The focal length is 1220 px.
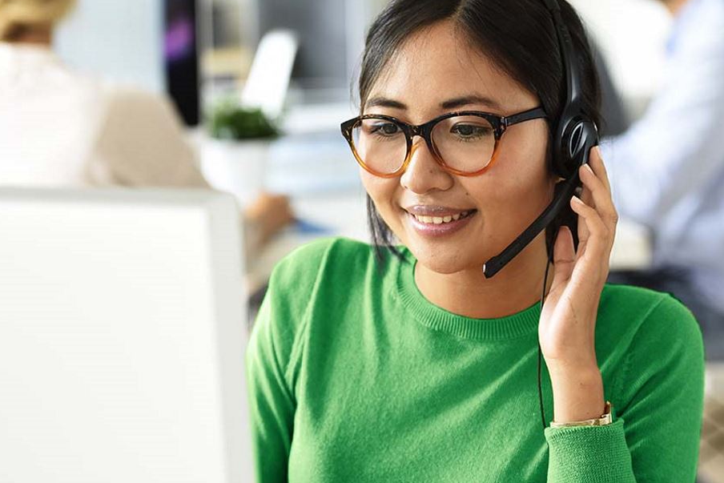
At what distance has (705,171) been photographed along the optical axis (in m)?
2.45

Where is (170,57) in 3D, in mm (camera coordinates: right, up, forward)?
(-391, 375, 2469)

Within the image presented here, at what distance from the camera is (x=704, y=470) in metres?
3.27

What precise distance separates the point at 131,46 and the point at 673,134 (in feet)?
3.60

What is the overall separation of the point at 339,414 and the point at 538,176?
0.25m

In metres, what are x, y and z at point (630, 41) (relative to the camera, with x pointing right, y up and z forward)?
(1.08, 0.81, 4.95)

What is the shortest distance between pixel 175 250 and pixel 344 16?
3.85 meters

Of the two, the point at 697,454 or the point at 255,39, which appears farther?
the point at 255,39

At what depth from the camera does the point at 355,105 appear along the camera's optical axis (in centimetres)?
106

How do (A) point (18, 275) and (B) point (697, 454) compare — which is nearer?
(A) point (18, 275)

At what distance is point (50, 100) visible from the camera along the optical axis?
1.86 m

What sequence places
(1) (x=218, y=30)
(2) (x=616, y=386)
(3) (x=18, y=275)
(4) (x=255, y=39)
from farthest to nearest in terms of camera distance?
(1) (x=218, y=30) > (4) (x=255, y=39) > (2) (x=616, y=386) > (3) (x=18, y=275)

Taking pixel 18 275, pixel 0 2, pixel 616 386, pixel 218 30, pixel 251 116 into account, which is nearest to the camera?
pixel 18 275

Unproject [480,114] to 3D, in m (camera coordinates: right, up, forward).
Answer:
(0.09, 0.09, 0.90)

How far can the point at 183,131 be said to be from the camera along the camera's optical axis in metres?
2.46

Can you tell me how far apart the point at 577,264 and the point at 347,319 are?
0.73 feet

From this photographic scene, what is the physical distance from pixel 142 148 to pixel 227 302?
145cm

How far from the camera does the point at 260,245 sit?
2083 mm

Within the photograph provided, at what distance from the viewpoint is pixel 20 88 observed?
1869 mm

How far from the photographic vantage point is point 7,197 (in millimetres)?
548

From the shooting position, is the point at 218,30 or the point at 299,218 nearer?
the point at 299,218

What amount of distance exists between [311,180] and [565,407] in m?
1.94

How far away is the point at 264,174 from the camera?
2374 mm
